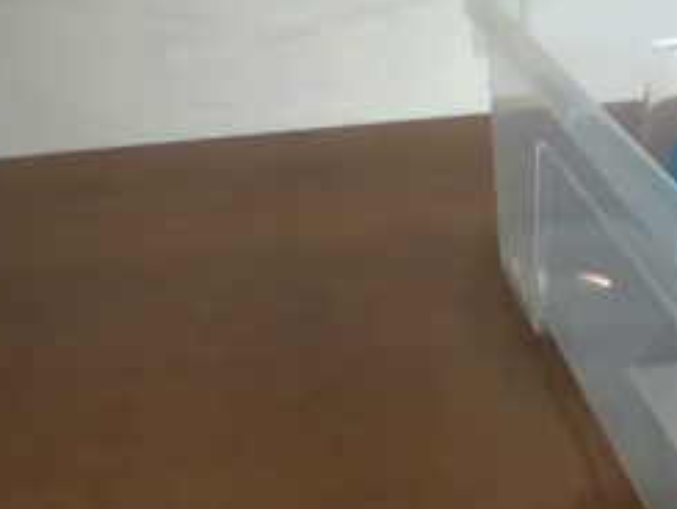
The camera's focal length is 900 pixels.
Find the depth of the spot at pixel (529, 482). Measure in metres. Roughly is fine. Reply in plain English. 0.34 meters or so.
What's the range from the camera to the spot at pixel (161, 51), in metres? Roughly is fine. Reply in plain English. That's 0.59 meters.
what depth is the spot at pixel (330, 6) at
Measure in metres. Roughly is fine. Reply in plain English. Around 0.59 meters.
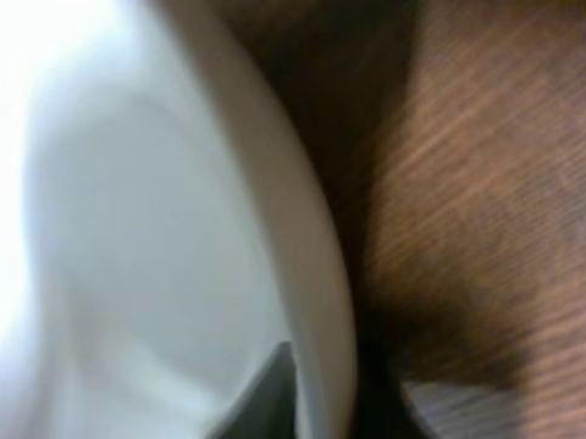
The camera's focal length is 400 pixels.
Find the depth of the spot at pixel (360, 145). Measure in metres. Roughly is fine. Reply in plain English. 0.09 meters or so.
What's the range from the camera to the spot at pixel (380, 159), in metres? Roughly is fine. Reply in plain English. That's 0.09 meters.
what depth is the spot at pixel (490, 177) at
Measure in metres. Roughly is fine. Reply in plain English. Around 0.07 meters.
